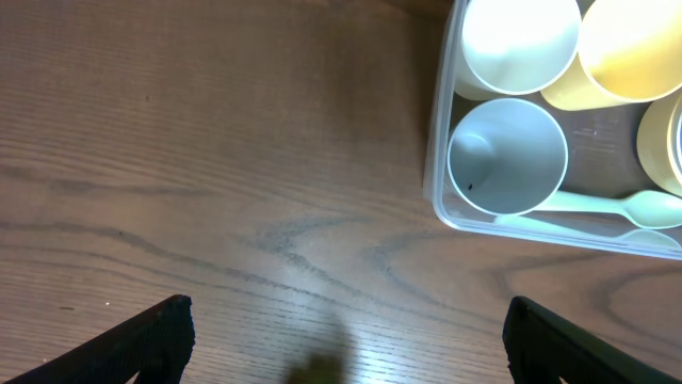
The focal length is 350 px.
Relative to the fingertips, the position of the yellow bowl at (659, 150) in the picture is higher.
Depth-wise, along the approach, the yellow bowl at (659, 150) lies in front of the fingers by 18.4 cm.
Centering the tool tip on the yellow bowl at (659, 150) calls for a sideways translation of 24.7 cm to the right.
